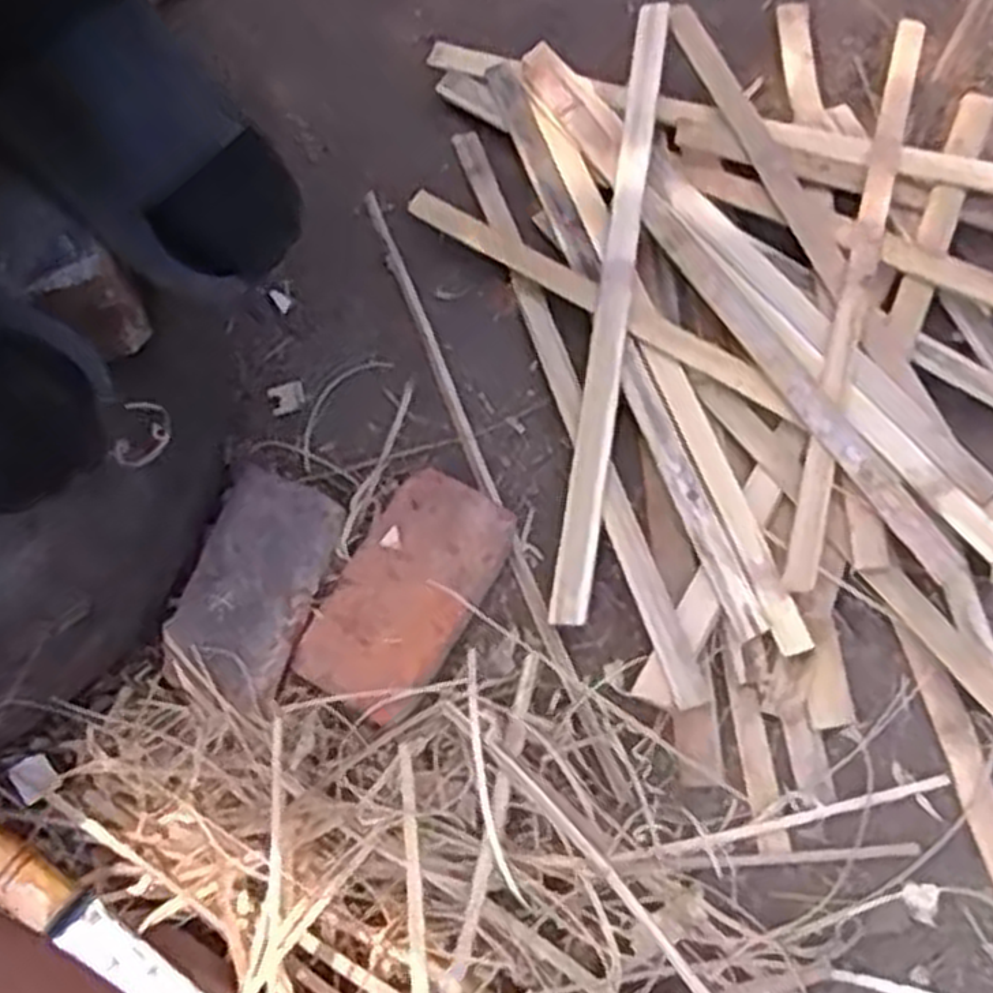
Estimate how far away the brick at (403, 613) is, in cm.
73.1
